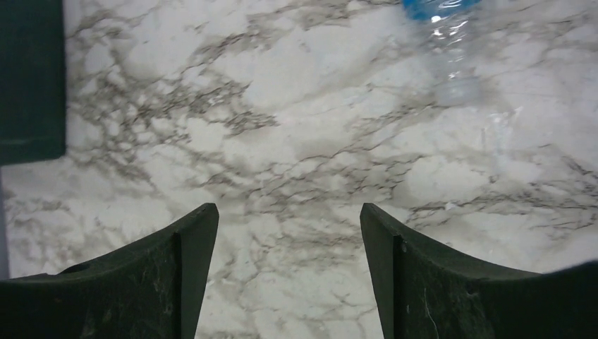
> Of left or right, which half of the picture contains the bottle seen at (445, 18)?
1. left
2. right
2
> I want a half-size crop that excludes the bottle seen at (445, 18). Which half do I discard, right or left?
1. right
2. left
1
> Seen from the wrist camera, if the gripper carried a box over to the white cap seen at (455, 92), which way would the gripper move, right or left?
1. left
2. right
2
